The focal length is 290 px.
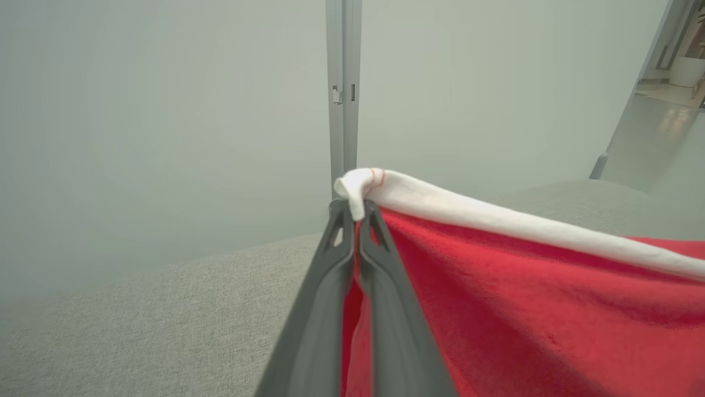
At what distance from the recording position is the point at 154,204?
21.72 inches

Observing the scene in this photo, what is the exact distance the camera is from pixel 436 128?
0.717 m

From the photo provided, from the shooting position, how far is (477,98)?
2.346 ft

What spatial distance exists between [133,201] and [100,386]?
0.421 meters

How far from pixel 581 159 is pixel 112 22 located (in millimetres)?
1302

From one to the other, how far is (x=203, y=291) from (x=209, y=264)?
55 mm

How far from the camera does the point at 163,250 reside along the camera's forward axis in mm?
603

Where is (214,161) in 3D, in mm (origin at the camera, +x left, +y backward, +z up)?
(268, -554, 73)

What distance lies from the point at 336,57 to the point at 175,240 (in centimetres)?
50.3

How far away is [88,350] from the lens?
0.233 metres

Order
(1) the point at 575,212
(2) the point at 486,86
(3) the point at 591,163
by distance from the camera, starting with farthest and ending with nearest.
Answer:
1. (3) the point at 591,163
2. (2) the point at 486,86
3. (1) the point at 575,212

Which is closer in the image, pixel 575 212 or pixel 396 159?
pixel 575 212

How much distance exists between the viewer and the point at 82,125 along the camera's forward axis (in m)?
0.449

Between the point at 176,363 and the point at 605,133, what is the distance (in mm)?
1298

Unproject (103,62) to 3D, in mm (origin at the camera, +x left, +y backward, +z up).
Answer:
(385, -420, 210)

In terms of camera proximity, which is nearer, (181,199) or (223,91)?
(223,91)

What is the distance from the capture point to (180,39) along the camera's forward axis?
444 millimetres

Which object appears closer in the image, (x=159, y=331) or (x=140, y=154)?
(x=159, y=331)

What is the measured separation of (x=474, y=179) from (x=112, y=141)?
0.860m

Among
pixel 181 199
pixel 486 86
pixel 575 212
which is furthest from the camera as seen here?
pixel 486 86

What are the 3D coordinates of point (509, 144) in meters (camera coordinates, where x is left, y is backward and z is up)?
(-0.453, -0.830, 0.158)

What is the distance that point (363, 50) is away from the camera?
56.7 centimetres

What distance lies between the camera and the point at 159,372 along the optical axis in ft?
0.716
